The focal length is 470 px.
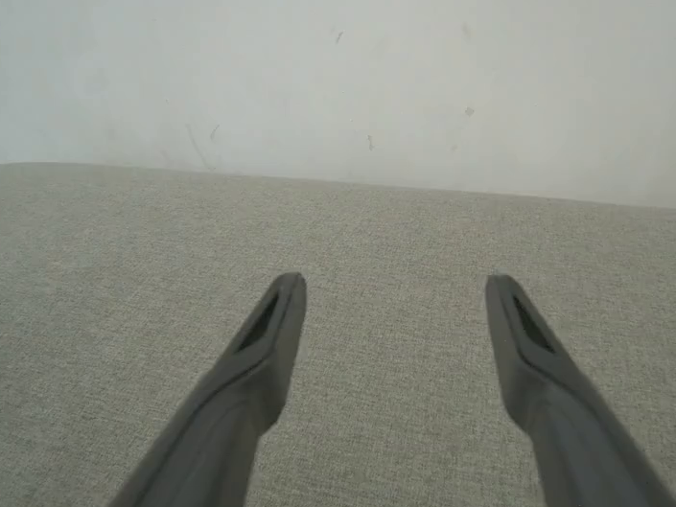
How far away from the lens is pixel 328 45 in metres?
0.54

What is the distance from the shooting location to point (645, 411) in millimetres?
227

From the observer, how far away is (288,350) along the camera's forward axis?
9.4 cm

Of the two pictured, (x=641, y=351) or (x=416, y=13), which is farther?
(x=416, y=13)

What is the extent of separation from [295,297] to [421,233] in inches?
11.39

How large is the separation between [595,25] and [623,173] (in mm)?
174

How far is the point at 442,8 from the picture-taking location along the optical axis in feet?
1.55

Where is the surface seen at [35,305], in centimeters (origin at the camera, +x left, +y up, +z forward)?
(20.4, -3.5, 34.6)

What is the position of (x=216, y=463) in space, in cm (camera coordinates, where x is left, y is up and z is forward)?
(1.7, -2.9, 7.0)

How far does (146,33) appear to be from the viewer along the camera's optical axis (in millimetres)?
616

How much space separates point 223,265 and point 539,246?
0.24 metres

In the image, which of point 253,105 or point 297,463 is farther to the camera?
point 253,105

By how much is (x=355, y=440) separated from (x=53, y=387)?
17.5 cm

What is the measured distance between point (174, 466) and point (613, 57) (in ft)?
1.74

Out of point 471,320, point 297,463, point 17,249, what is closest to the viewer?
point 297,463

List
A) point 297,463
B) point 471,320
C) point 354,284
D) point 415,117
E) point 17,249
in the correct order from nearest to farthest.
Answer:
point 297,463, point 471,320, point 354,284, point 17,249, point 415,117

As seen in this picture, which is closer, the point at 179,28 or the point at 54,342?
the point at 54,342

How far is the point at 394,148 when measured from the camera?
1.944 feet

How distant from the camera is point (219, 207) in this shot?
1.476 feet

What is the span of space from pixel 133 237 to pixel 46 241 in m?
0.07

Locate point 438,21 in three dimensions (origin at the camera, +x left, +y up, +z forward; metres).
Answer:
(-0.106, 0.248, 0.481)

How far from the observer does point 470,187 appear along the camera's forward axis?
58.5 cm

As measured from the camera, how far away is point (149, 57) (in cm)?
63.7
